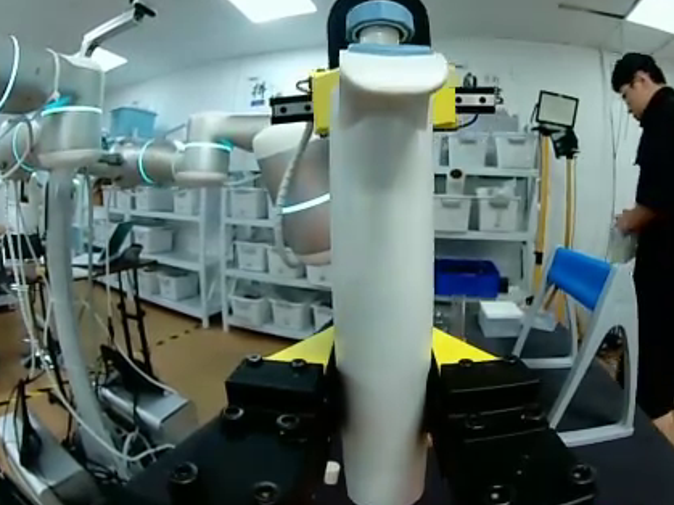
[INFO] 3D dist the surface at (475, 147) to the surface at (295, 31): 1.91 m
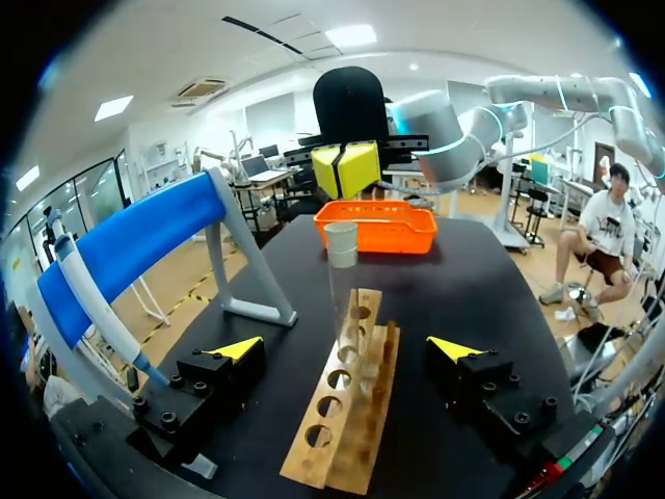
[INFO] 3D dist the surface at (505, 277) to the surface at (346, 228): 0.46 m
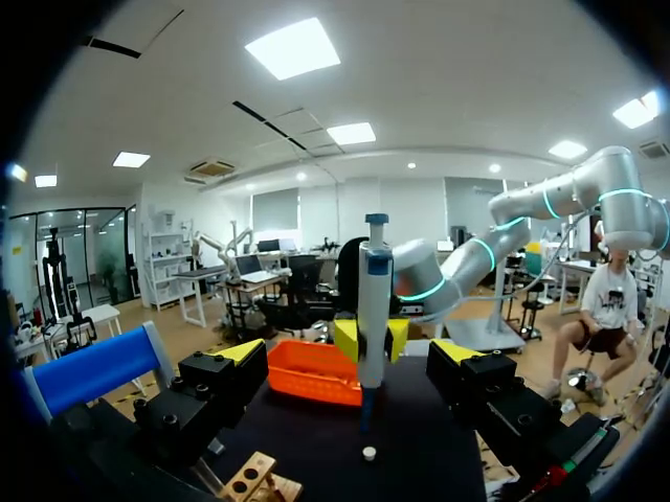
[INFO] 3D dist the surface at (382, 112) to the surface at (444, 226): 3.35 m
